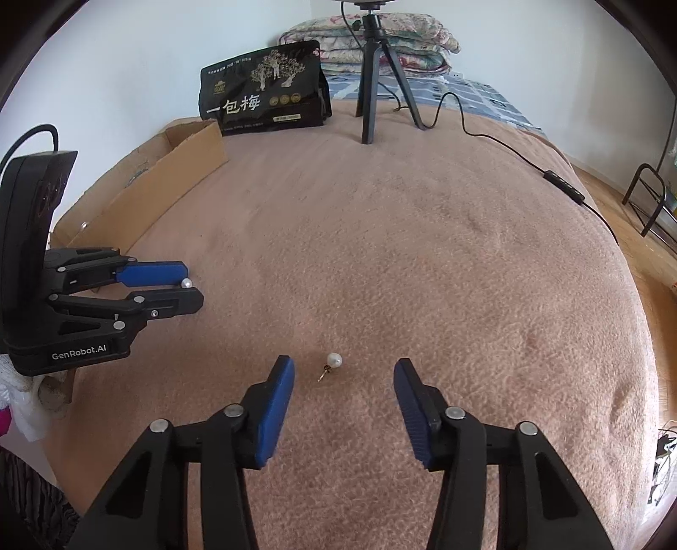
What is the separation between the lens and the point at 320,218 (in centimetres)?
20.5

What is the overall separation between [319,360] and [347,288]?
0.163 ft

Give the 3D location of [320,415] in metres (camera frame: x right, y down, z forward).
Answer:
(-0.010, 0.062, 0.122)

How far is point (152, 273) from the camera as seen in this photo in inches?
6.20

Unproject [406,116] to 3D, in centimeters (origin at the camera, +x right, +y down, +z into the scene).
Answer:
(11.4, -31.0, 36.7)

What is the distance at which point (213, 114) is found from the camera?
344 millimetres

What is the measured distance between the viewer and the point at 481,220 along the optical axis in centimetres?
19.5

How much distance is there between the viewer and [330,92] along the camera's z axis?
0.55m

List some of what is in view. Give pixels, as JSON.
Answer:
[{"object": "cable", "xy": [563, 188]}]

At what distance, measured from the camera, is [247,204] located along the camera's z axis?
0.23 meters

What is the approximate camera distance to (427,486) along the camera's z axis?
0.10 metres

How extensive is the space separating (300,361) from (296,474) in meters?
0.06

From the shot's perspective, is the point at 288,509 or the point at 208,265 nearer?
the point at 288,509

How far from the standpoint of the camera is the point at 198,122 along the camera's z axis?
0.27 m

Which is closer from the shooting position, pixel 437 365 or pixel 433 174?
pixel 437 365

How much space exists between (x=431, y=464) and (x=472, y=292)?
12.4 centimetres

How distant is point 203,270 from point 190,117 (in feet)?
2.13

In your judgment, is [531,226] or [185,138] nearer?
[531,226]
